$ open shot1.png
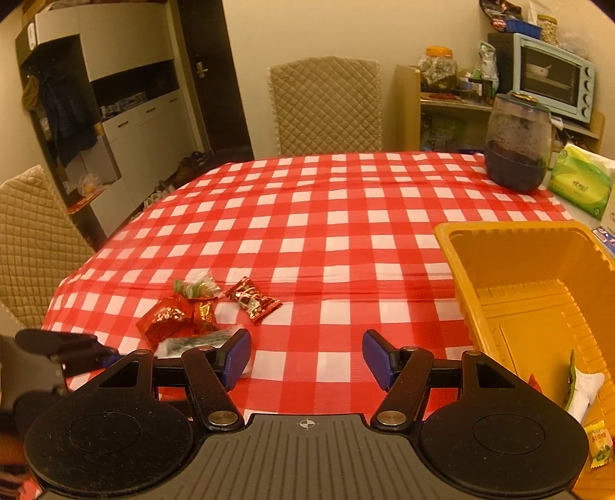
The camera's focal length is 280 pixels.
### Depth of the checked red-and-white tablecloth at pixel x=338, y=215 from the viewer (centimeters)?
38.2 cm

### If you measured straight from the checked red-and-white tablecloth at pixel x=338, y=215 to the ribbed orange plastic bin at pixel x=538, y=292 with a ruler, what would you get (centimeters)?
27.2 cm

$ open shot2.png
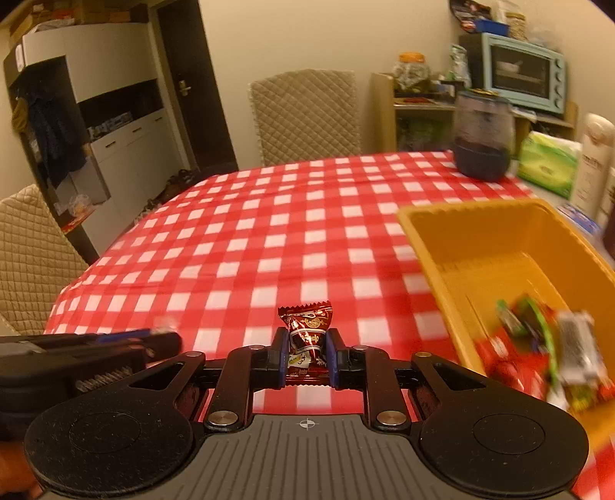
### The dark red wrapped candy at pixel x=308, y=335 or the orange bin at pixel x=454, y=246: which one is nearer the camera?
the dark red wrapped candy

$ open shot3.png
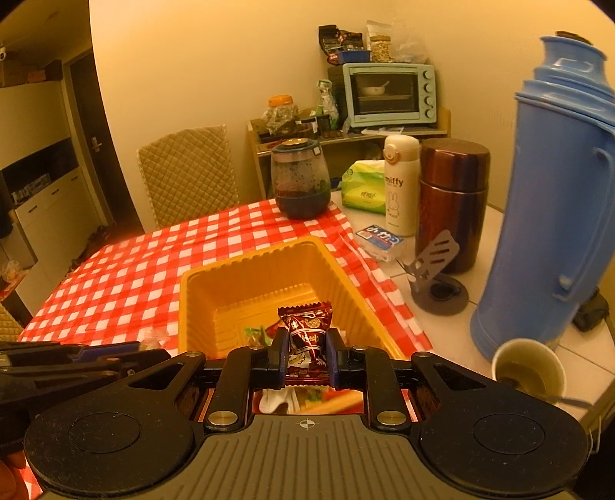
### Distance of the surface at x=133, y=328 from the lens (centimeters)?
40.4 cm

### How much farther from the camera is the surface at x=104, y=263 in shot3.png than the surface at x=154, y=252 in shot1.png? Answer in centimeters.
23.3 cm

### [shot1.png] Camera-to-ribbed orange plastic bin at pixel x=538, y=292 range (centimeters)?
23.5 cm

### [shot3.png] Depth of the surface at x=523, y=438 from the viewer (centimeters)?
4.0 cm

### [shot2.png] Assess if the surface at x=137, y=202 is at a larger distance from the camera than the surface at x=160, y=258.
yes

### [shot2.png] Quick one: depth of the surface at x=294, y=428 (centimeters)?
5.5 cm

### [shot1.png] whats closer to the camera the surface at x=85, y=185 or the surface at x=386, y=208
the surface at x=386, y=208

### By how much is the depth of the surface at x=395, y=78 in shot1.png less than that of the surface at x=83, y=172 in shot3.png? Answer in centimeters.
131.2 cm

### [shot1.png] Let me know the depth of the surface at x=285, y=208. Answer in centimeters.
41.3 cm

